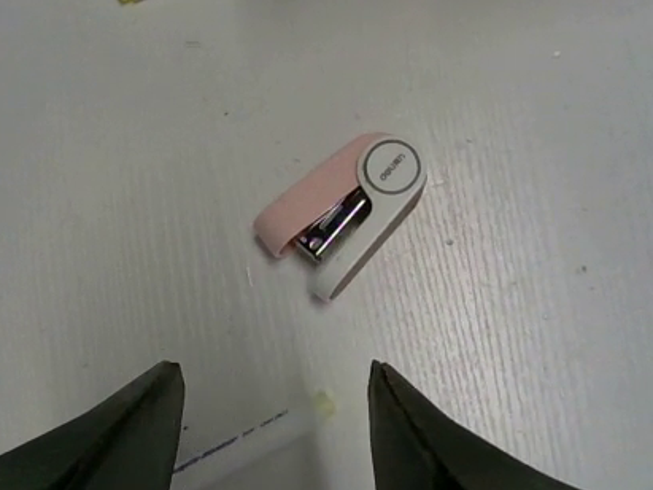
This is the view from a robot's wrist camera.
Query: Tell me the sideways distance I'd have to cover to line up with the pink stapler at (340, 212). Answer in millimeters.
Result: 21 mm right
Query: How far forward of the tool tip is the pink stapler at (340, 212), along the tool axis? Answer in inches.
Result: 3.8 in
